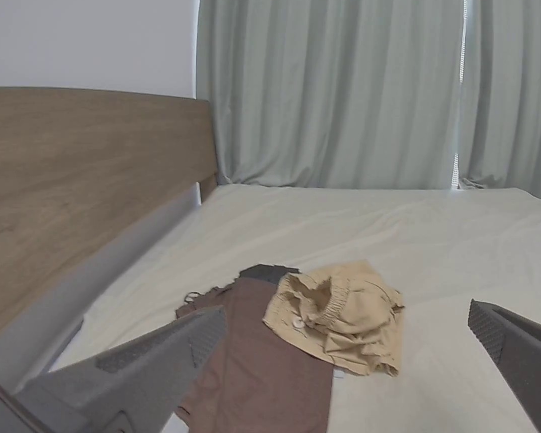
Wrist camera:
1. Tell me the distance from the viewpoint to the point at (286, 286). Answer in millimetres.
About 568 mm from the camera.
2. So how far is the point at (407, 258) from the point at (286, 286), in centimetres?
Somewhere around 39.6 cm.
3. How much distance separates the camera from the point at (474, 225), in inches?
Somewhere near 33.4 in.
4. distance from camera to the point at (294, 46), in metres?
About 1.197 m from the camera.
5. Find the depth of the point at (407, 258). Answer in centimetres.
The camera is 71.1 cm from the point at (407, 258).
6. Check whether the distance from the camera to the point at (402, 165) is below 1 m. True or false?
false
